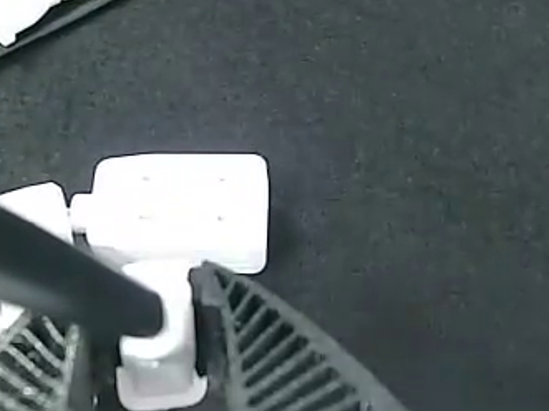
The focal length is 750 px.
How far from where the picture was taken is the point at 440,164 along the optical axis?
23.9 centimetres

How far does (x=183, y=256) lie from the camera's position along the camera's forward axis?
0.662 ft

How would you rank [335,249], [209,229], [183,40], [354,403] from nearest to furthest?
[354,403]
[209,229]
[335,249]
[183,40]

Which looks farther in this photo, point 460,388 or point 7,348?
point 460,388

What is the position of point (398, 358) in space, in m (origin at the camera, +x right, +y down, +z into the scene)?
(0.033, 0.042, 0.210)

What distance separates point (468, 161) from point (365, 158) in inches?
1.26

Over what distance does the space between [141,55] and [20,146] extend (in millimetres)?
51

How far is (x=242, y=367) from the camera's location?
0.361 feet

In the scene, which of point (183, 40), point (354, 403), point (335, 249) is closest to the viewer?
point (354, 403)

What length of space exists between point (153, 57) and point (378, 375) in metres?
0.124

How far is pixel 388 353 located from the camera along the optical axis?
0.210 metres

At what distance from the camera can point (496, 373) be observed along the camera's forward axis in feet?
0.691

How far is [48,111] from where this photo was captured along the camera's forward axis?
0.769ft

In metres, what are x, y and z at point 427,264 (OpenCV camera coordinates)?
(0.044, 0.017, 0.223)

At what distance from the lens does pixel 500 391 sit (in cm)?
20.9

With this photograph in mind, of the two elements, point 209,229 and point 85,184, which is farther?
point 85,184

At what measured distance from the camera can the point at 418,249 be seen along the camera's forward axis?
0.225 meters

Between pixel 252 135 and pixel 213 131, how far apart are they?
0.042 feet

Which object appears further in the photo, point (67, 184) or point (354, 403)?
point (67, 184)

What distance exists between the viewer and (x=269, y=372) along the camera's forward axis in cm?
10.9

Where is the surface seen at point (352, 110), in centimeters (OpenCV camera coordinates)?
(2.5, -3.1, 24.6)

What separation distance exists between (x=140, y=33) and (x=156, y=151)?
47mm

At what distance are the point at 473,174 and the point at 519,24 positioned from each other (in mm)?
66
